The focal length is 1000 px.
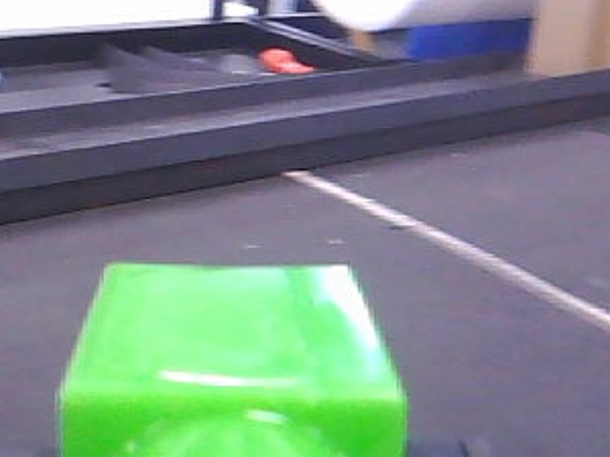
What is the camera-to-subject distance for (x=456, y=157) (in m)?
1.41

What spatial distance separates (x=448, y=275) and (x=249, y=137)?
12.93 inches

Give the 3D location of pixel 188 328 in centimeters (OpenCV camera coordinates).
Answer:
(-1.3, 1.1, 11.4)

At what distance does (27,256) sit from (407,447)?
2.991 feet

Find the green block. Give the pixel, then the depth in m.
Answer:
[232, 360], 0.107 m

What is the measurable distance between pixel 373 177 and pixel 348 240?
0.741 ft

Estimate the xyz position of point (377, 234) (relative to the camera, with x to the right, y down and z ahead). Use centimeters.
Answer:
(7.8, 0.6, 111.6)

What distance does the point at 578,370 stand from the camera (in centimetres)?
88.2

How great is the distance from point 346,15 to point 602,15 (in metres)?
0.49

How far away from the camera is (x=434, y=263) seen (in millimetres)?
1056

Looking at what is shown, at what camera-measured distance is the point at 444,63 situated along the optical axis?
1888mm

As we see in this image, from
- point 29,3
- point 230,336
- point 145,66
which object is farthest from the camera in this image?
point 29,3

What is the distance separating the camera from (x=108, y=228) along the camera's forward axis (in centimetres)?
107.0

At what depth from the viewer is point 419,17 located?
1.93 metres

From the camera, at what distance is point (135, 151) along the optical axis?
1105 millimetres

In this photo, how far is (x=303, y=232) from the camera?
3.628ft

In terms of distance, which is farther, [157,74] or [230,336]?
[157,74]

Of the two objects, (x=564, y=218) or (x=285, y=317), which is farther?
(x=564, y=218)
